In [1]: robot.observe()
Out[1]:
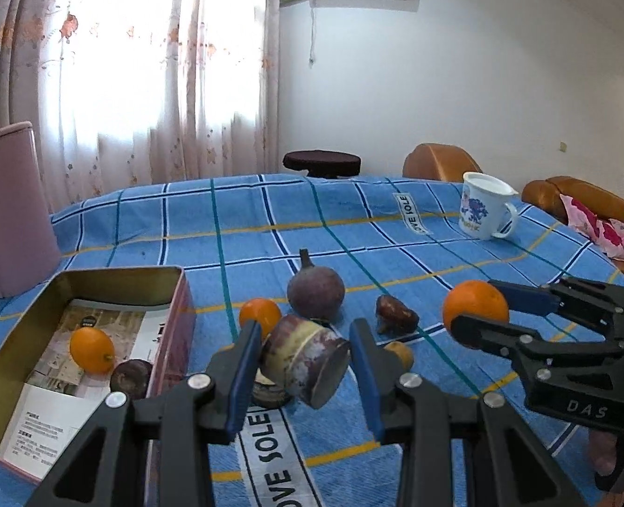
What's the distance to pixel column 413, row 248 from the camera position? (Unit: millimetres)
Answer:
379 millimeters.
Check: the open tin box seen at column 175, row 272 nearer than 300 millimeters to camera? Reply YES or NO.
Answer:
YES
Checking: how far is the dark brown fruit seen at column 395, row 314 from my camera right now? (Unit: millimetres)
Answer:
About 222 millimeters from the camera.
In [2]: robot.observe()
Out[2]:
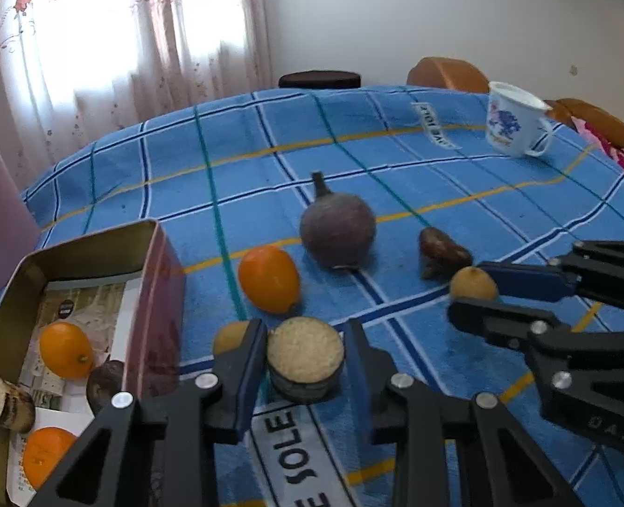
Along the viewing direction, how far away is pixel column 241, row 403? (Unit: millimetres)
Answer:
Looks like 73 millimeters.
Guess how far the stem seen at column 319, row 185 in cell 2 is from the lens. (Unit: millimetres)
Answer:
Looks like 176 millimeters.
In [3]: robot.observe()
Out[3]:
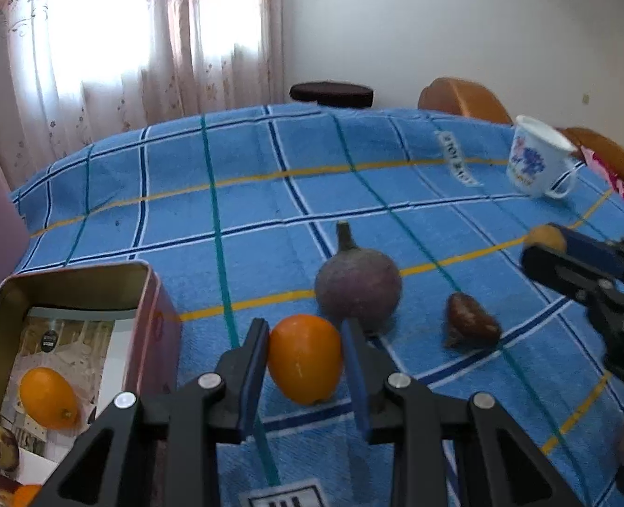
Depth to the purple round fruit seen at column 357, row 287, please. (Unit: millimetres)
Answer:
I'd estimate 139 millimeters.
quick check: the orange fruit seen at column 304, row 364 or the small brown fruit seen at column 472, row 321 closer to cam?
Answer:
Looks like the orange fruit.
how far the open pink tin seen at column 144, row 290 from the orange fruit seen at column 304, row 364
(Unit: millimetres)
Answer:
The distance is about 84 millimeters.
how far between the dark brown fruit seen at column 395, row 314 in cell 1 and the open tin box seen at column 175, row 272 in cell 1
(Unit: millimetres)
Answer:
About 189 millimeters.
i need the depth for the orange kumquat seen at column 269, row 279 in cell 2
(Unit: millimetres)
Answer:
150 millimeters.
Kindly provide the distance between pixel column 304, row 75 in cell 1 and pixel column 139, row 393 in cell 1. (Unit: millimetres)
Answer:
About 2690 millimeters, straight-line.
